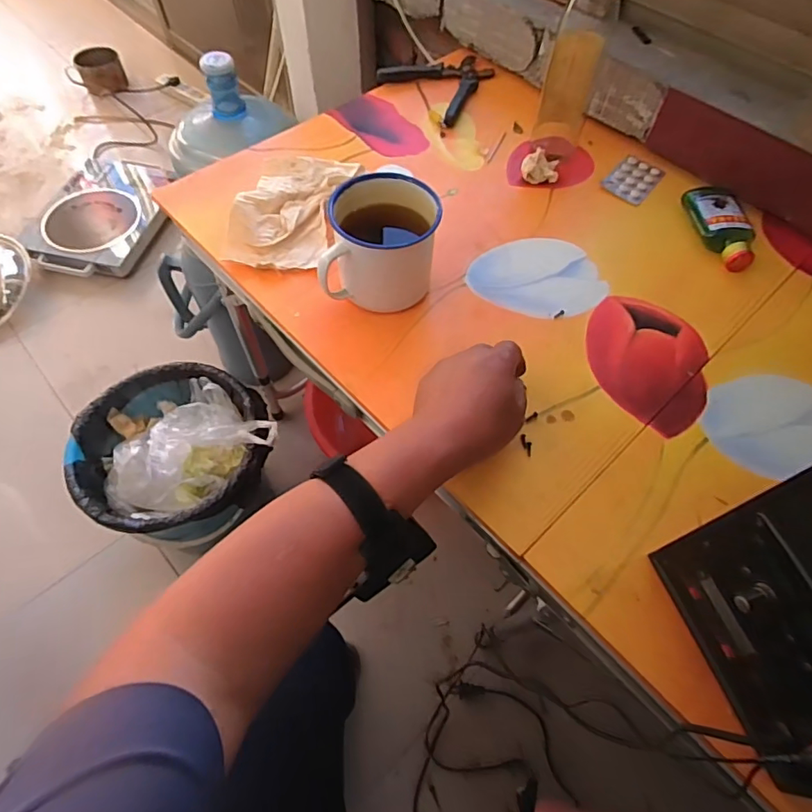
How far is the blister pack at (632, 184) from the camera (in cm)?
68.6
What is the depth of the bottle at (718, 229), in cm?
61.9
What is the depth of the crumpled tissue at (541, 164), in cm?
67.2
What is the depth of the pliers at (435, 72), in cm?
78.2
